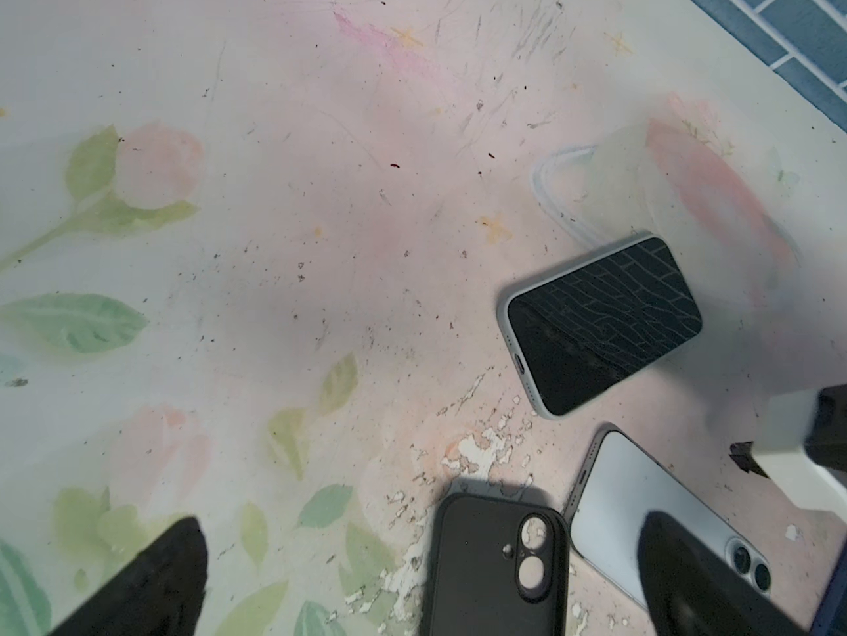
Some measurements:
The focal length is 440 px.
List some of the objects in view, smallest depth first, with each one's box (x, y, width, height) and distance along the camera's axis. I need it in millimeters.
black phone case: [420, 494, 149, 142], 217 mm
white smartphone: [564, 425, 207, 183], 262 mm
white smartphone: [498, 235, 204, 184], 273 mm

